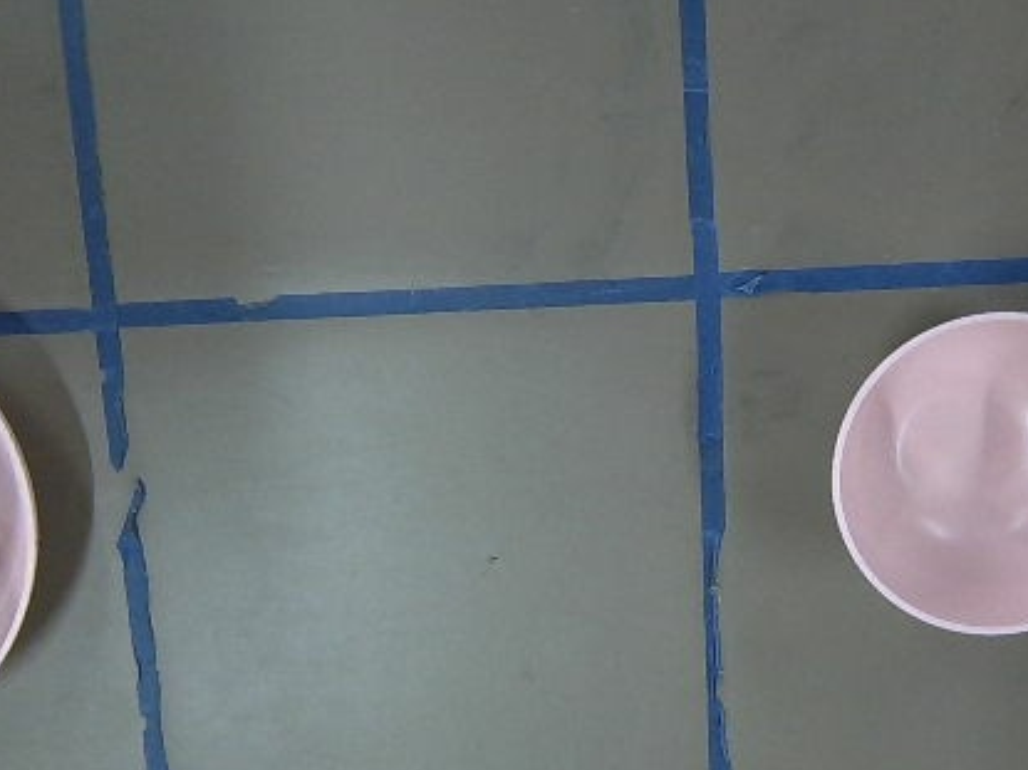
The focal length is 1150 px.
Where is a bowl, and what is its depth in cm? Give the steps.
Position in the image: (999, 444)
Endpoints: (998, 313), (998, 632)
Size in pixels = 632 - 313 = 319 px
Physical size ≈ 12.2 cm
Depth = focal length · physical size / size in pixels = 1150 · 12.2 / 319 = 44.0 cm
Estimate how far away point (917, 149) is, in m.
0.448
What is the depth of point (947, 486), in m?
0.465
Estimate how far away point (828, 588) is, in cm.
47.8
